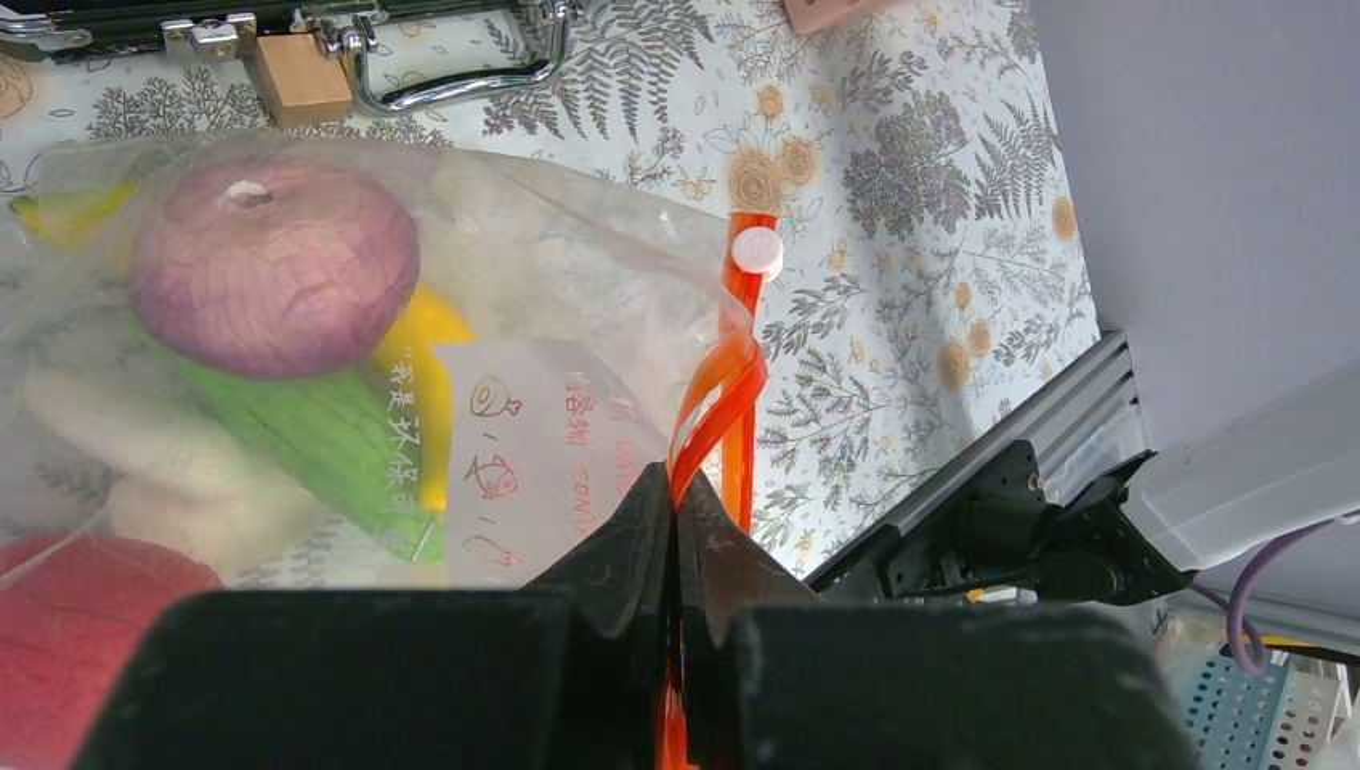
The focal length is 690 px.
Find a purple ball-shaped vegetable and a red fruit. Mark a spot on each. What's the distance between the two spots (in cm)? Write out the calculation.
Purple ball-shaped vegetable: at (273, 267), depth ≈ 19.4 cm
Red fruit: at (72, 634), depth ≈ 18.1 cm
Difference across the image ≈ 11.0 cm
Depth difference = 19.4 - 18.1 = 1.3 cm
Straight-line distance = √(difference across the image² + depth difference²) = √(11.0² + 1.3²) = 11.1 cm
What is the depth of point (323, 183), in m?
0.211
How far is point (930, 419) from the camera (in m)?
0.504
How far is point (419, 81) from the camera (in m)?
0.301
